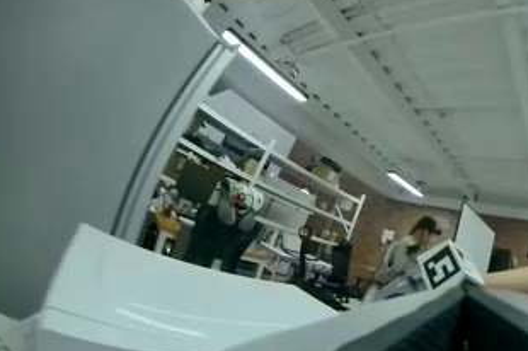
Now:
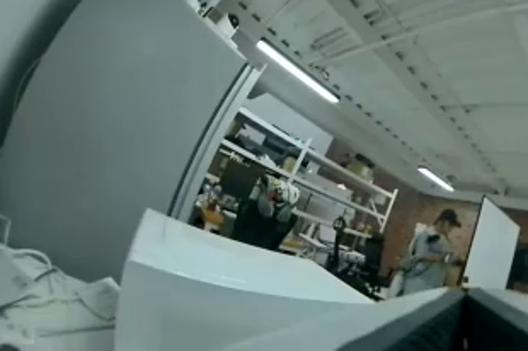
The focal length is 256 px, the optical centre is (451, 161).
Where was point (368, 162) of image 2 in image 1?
[334, 166]
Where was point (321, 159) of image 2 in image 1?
[284, 161]
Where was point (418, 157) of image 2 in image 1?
[386, 161]
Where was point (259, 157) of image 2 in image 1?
[219, 158]
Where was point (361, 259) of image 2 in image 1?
[328, 269]
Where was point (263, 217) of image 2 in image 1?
[223, 225]
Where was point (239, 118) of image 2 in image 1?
[198, 115]
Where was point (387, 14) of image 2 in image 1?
[366, 10]
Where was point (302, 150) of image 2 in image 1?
[265, 152]
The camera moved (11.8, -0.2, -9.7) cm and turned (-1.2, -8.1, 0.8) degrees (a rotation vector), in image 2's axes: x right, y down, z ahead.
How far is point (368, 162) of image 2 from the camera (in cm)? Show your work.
Same point in image 1: (334, 166)
Lens distortion: too large to triangulate
Estimated depth ≈ 390.1 cm
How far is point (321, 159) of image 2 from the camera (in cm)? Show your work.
Same point in image 1: (284, 161)
Lens distortion: too large to triangulate
Estimated depth ≈ 334.2 cm
